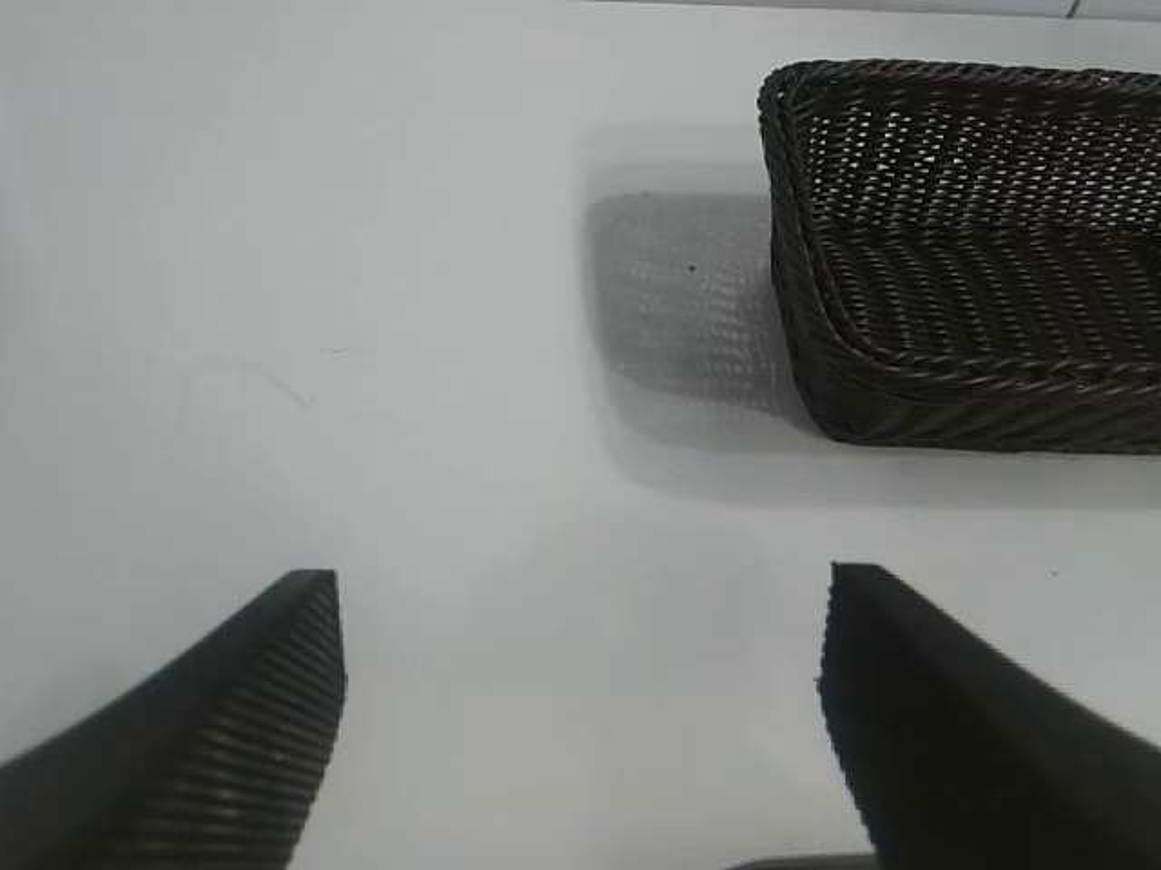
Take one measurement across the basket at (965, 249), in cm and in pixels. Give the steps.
Real span ≈ 18.6 cm
Edges: (959, 64), (959, 446)
Span in pixels = 446 − 64 = 382 px
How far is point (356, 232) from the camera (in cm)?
49.9
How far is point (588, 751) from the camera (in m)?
0.35
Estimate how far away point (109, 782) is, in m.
0.07
